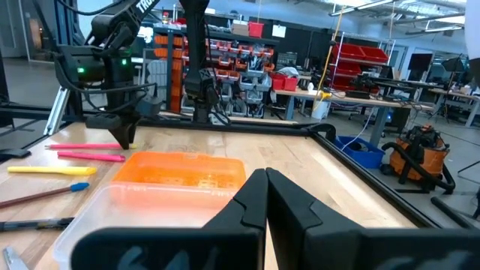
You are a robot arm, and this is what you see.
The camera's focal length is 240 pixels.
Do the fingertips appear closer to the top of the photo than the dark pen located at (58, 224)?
yes
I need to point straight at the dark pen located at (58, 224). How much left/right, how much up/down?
left 25.0 cm / down 16.3 cm
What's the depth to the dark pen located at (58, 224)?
31.3 cm
